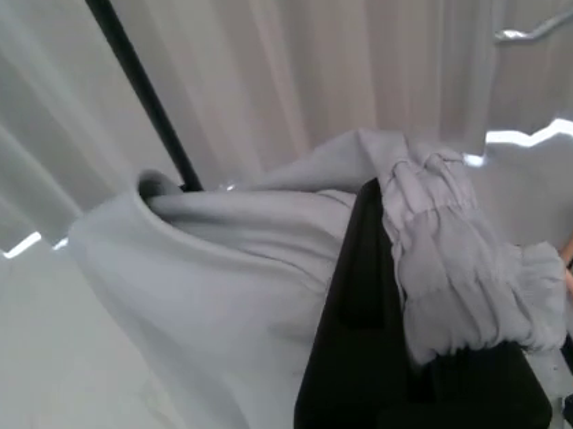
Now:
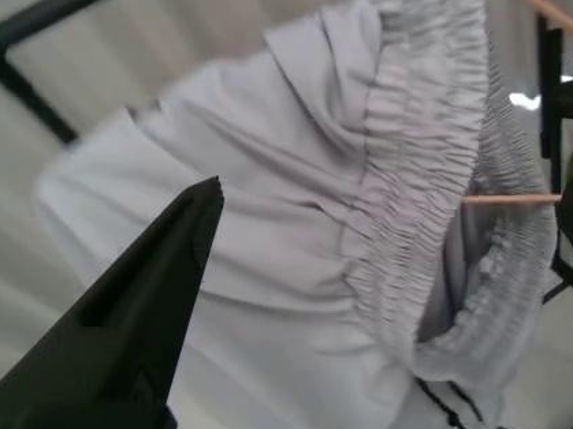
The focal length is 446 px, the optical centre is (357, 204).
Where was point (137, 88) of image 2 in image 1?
out of view
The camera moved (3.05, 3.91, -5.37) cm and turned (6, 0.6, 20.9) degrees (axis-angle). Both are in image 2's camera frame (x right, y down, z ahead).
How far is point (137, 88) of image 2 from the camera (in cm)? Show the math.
Same point in image 1: out of view, so can't triangulate
Estimated depth: about 112.3 cm
